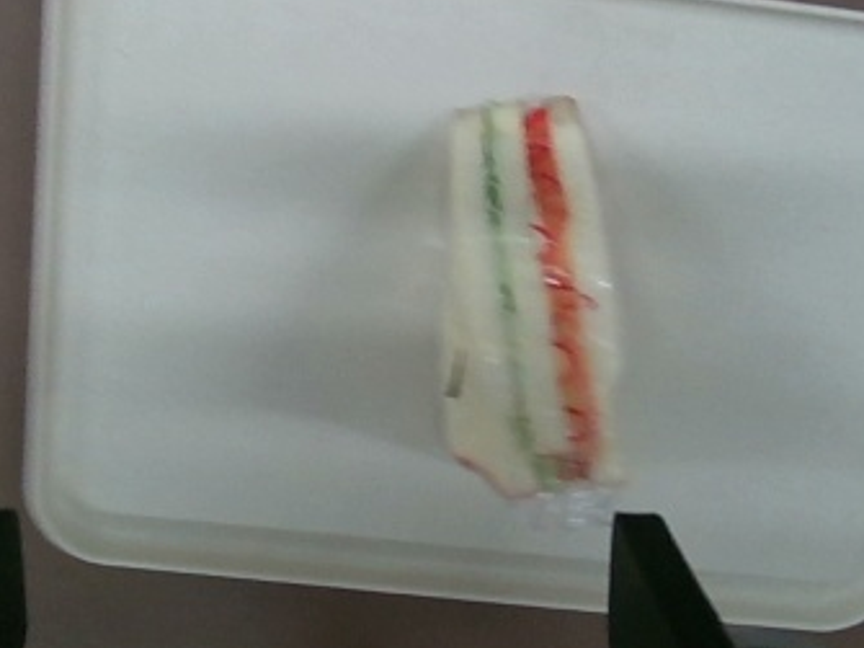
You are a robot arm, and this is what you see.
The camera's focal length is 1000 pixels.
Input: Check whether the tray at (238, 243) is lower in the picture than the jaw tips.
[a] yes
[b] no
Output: [b] no
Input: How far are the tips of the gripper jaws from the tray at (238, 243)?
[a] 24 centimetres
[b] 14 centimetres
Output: [a] 24 centimetres
